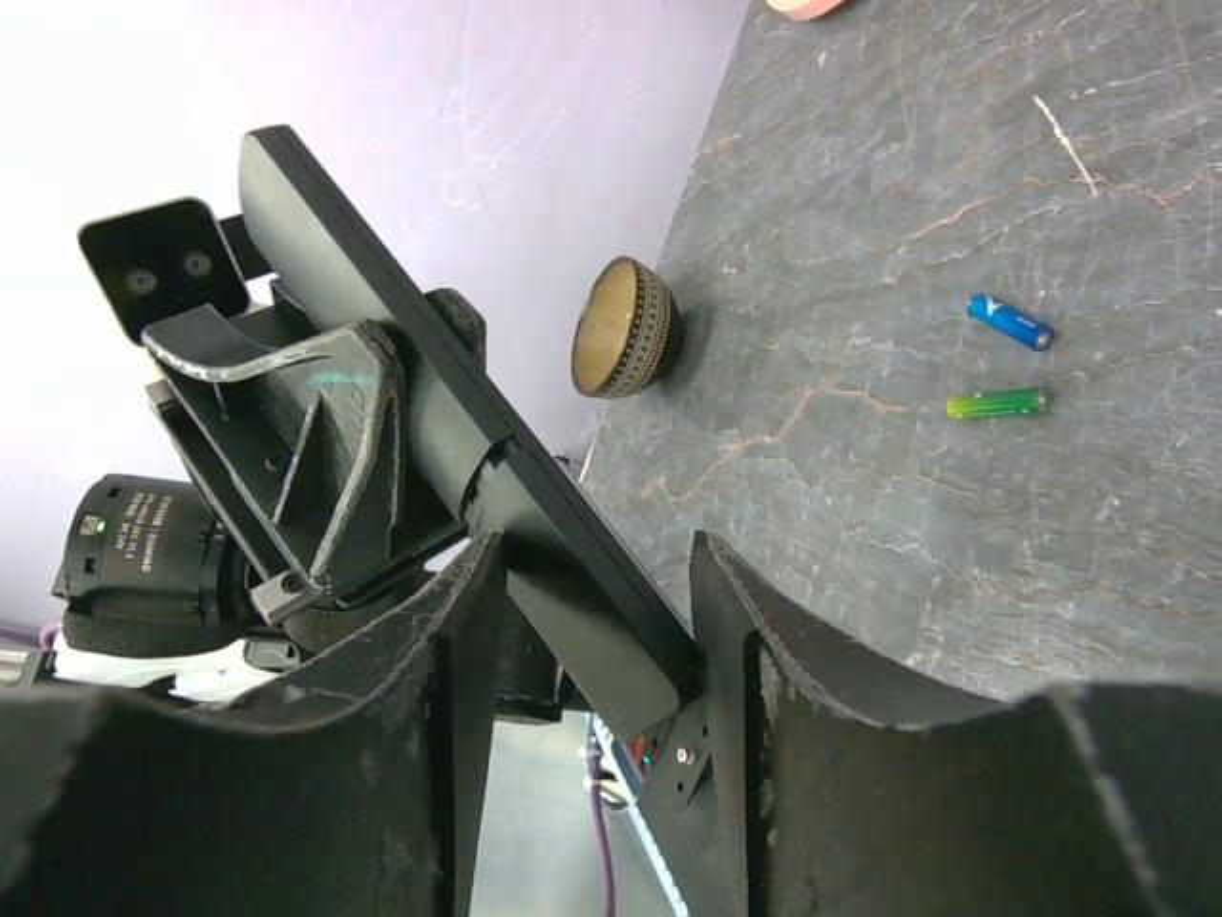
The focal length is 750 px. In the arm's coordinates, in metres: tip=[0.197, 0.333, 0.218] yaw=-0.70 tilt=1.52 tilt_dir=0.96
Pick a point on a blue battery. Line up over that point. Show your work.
Blue battery: pixel (986, 310)
Where the gripper would land: (596, 551)
Error right in the image ≈ -0.005 m (as if seen from straight overhead; perspective puts the point's pixel right of the landing spot)
Error up in the image ≈ 0.160 m
Image right, in the arm's axes = (cos(yaw), sin(yaw)) = (cos(-0.70), sin(-0.70)) = (0.765, -0.644)
Image up, in the arm's axes = (-sin(yaw), cos(yaw)) = (0.644, 0.765)
Move = error right · image right + error up · image up = -0.005 · (0.765, -0.644) + 0.160 · (0.644, 0.765) = (0.099, 0.126) m
Target = tip + move = (0.197, 0.333) + (0.099, 0.126) = (0.296, 0.459) m
Length of the move = √(0.099² + 0.126²) = 0.160 m
Lined up before the move (within 0.02 m)? 0.160 ≥ 0.02, so no
